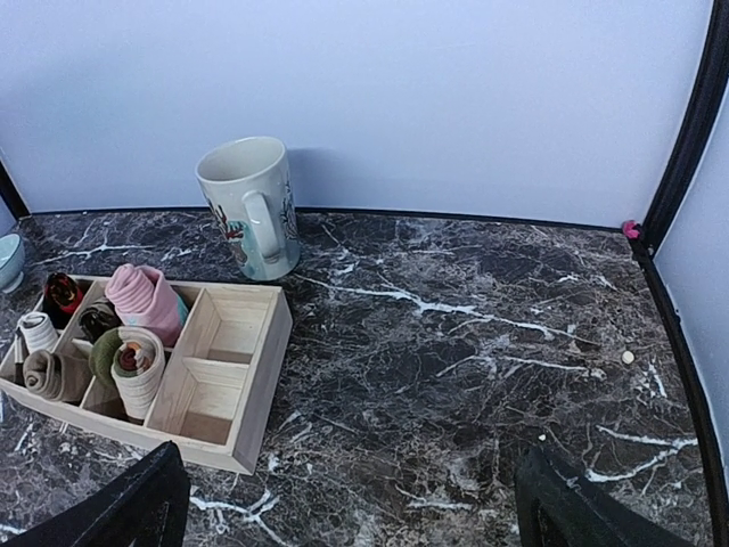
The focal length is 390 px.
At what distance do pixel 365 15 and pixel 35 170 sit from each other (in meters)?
0.676

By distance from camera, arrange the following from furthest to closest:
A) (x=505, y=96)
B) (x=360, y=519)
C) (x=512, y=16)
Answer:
(x=505, y=96) > (x=512, y=16) > (x=360, y=519)

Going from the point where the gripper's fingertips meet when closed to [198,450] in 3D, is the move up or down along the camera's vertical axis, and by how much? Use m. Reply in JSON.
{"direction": "down", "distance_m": 0.076}

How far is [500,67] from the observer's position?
1.211 ft

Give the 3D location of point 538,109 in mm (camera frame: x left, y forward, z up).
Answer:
(-215, 393, 191)

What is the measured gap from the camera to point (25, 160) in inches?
21.89

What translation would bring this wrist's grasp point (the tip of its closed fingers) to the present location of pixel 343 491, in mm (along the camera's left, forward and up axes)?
(8, 174, -115)

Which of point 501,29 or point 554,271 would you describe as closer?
point 501,29

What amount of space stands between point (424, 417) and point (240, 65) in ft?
1.411

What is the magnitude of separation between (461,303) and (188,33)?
17.64 inches

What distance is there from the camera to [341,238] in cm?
47.2

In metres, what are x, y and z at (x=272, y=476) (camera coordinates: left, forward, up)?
(0.064, 0.278, -0.161)

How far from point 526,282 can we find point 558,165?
0.166 meters

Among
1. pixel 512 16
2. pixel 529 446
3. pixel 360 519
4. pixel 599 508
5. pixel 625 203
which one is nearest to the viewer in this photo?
pixel 599 508

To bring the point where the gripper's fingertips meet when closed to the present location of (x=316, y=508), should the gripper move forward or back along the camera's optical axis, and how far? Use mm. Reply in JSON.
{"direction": "forward", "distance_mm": 165}

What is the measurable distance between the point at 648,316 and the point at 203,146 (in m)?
0.604

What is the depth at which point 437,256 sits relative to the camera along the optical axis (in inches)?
17.24

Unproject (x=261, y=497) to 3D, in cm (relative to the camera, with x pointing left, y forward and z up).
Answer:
(7.2, 26.6, -17.4)

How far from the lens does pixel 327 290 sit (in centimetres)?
41.5

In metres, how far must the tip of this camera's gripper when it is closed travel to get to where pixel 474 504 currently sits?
0.219

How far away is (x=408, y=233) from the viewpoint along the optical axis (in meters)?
0.472

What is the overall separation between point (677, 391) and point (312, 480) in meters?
0.356

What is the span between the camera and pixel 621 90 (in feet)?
1.143

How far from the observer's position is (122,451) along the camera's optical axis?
292mm

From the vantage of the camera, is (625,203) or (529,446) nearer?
(529,446)

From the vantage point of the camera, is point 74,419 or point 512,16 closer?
point 74,419

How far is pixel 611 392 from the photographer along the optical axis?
0.298 metres
